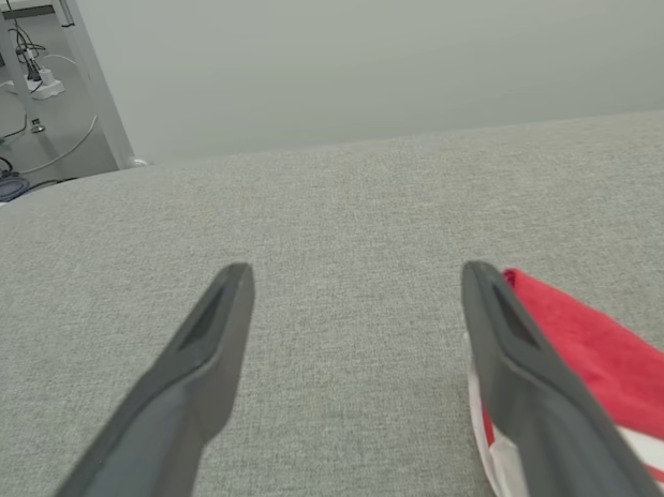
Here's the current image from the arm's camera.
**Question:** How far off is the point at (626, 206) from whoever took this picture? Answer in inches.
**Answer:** The camera is 12.0 inches from the point at (626, 206).

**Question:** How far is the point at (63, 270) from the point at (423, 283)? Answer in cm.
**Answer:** Looks like 22.9 centimeters.

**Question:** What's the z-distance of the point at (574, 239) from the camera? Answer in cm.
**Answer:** Roughly 28.7 centimeters from the viewpoint.

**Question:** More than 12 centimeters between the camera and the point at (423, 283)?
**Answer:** Yes

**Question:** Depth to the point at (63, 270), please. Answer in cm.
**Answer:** About 33.7 centimeters.

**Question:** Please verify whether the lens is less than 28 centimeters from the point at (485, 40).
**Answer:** No

